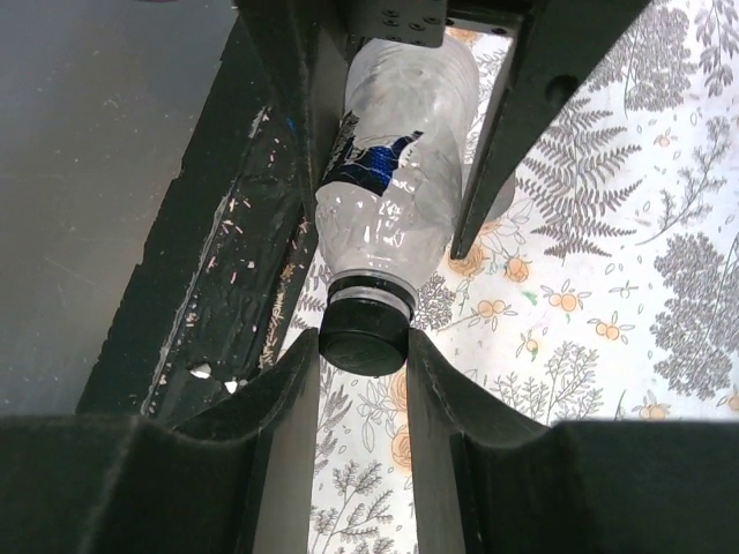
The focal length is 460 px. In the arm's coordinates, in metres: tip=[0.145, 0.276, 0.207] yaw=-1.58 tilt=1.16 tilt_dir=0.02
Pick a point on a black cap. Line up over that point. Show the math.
Black cap: at (363, 337)
Where the gripper would land: (365, 340)
Gap right in the image: about 0.000 m
Gap up in the image: about -0.002 m
Image right, in the arm's axes = (cos(yaw), sin(yaw)) = (cos(-1.58), sin(-1.58)) = (-0.009, -1.000)
Image up, in the arm's axes = (-sin(yaw), cos(yaw)) = (1.000, -0.009)
Move = gap right * image right + gap up * image up = 0.000 * (-0.009, -1.000) + (-0.002) * (1.000, -0.009) = (-0.002, 0.000) m
New position = tip + move = (0.145, 0.276) + (-0.002, 0.000) = (0.143, 0.276) m
Distance to move = sqrt((-0.002)^2 + 0.000^2) = 0.002 m
Lined up to begin with (within 0.02 m)? 0.002 < 0.02, so yes
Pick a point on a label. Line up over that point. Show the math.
Label: at (367, 167)
Where the gripper would land: (365, 340)
Gap right in the image: about 0.000 m
Gap up in the image: about 0.056 m
Image right, in the arm's axes = (cos(yaw), sin(yaw)) = (cos(-1.58), sin(-1.58)) = (-0.009, -1.000)
Image up, in the arm's axes = (-sin(yaw), cos(yaw)) = (1.000, -0.009)
Move = gap right * image right + gap up * image up = 0.000 * (-0.009, -1.000) + 0.056 * (1.000, -0.009) = (0.056, -0.001) m
New position = tip + move = (0.145, 0.276) + (0.056, -0.001) = (0.201, 0.275) m
Distance to move = sqrt(0.056^2 + (-0.001)^2) = 0.056 m
Lined up to begin with (within 0.02 m)? 0.056 >= 0.02, so no
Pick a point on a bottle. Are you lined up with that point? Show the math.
Bottle: at (388, 195)
Where the gripper would land: (365, 340)
Gap right in the image: about 0.008 m
Gap up in the image: about 0.046 m
Image right, in the arm's axes = (cos(yaw), sin(yaw)) = (cos(-1.58), sin(-1.58)) = (-0.009, -1.000)
Image up, in the arm's axes = (-sin(yaw), cos(yaw)) = (1.000, -0.009)
Move = gap right * image right + gap up * image up = 0.008 * (-0.009, -1.000) + 0.046 * (1.000, -0.009) = (0.046, -0.008) m
New position = tip + move = (0.145, 0.276) + (0.046, -0.008) = (0.191, 0.268) m
Distance to move = sqrt(0.046^2 + (-0.008)^2) = 0.047 m
Lined up (within 0.02 m)? 0.047 >= 0.02, so no
